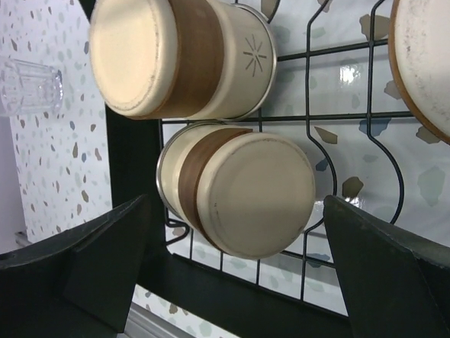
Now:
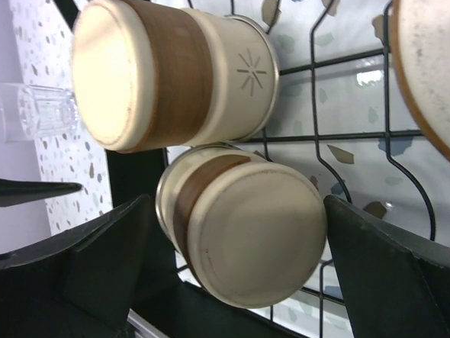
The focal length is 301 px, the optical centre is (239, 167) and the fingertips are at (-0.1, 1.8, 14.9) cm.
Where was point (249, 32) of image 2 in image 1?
[253, 20]
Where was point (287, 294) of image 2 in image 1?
[278, 247]
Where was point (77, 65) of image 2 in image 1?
[98, 36]
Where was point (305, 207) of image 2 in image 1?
[298, 175]
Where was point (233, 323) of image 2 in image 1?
[220, 288]
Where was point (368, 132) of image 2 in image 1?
[353, 113]
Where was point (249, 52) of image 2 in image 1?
[254, 37]
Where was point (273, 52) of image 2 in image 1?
[272, 39]
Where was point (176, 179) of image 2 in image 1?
[179, 151]
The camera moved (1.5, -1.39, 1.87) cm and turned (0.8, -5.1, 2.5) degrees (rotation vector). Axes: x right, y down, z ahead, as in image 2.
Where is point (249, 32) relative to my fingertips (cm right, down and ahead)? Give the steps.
Same point in image 1: (253, 20)
Lens distortion: small
With the camera's turn undone = (253, 20) rotated by (-0.8, 5.1, -2.5) degrees = (273, 23)
Shift in x = 273 - 249 = 24 px
Pixels from centre = 273 - 239 = 34 px
Depth = (focal length · move right - pixels from centre · move ahead) / shift = (301 · 1.5 - 34 · 1.87) / 24 = (451.5 - 63.58) / 24 = 387.92 / 24 = 16.2 cm
Right of the camera = (x - centre x) · depth / focal length = (249 - 239) · 16.2 / 301 = 0.5 cm
Down from the camera = (y - centre y) · depth / focal length = (32 - 167) · 16.2 / 301 = -7.3 cm
From the fingertips = (right, down, depth) - fingertips = (0.5, -7.3, 16.2) - (-0.1, 1.8, 14.9) = (0.6, -9.1, 1.3) cm
Between the fingers? no
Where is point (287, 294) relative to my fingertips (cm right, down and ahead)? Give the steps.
Same point in image 1: (278, 247)
Lens distortion: small
With the camera's turn undone = (278, 247) rotated by (-0.8, 5.1, -2.5) degrees = (309, 250)
Shift in y = 250 - 294 = -44 px
Pixels from centre = 250 - 167 = 83 px
Depth = (focal length · move down - pixels from centre · move ahead) / shift = (301 · (-1.39) - 83 · 1.87) / (-44) = (-418.39 - 155.21) / (-44) = -573.6 / (-44) = 13.0 cm
Right of the camera = (x - centre x) · depth / focal length = (287 - 239) · 13.0 / 301 = 2.1 cm
Down from the camera = (y - centre y) · depth / focal length = (294 - 167) · 13.0 / 301 = 5.5 cm
From the fingertips = (right, down, depth) - fingertips = (2.1, 5.5, 13.0) - (-0.1, 1.8, 14.9) = (2.2, 3.7, -1.9) cm
Between the fingers? maybe
